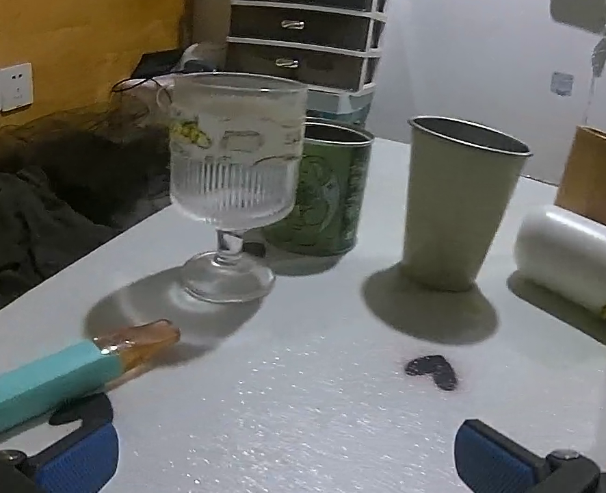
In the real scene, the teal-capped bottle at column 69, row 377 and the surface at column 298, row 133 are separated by 6.6 in, point to point.
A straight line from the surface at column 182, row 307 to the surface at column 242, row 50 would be 38.7 in long.
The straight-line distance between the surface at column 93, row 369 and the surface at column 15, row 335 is 2.8 in.
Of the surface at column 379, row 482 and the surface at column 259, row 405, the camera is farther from the surface at column 259, row 405.
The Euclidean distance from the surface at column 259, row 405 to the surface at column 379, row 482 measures 2.6 in.
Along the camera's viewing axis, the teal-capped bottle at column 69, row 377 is 7.8 in out.
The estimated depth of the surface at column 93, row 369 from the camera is 8.1 in.
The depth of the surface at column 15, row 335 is 9.5 in.
